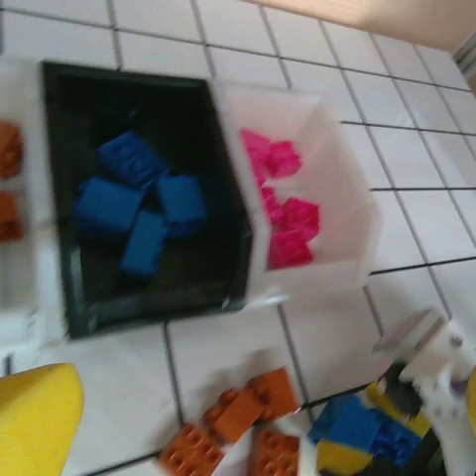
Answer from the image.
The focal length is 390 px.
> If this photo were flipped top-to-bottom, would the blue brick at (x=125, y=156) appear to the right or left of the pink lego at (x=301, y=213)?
left
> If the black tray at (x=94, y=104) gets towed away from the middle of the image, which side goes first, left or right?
left
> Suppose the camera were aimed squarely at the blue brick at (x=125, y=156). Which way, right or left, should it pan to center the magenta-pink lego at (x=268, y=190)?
right
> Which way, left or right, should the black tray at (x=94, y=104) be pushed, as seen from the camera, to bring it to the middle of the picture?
right
